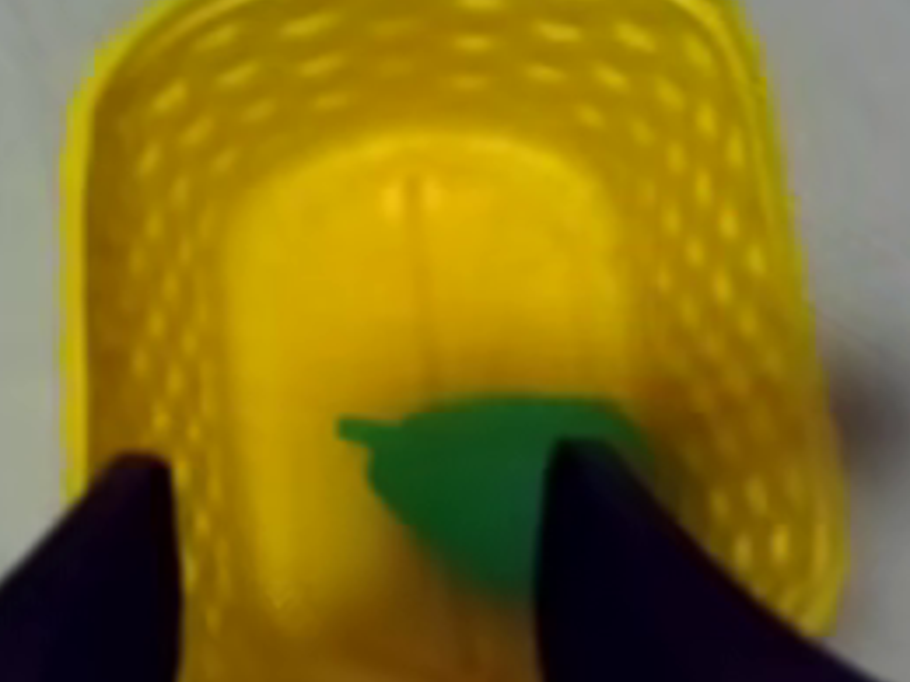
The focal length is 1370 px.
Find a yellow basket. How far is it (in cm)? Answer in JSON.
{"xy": [428, 201], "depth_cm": 43.5}
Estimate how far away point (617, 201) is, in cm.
42.6
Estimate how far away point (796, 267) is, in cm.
32.0
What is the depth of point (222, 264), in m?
0.42
